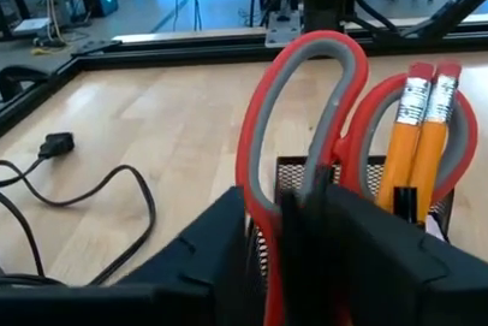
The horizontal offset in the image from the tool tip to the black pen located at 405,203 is 31 mm right.
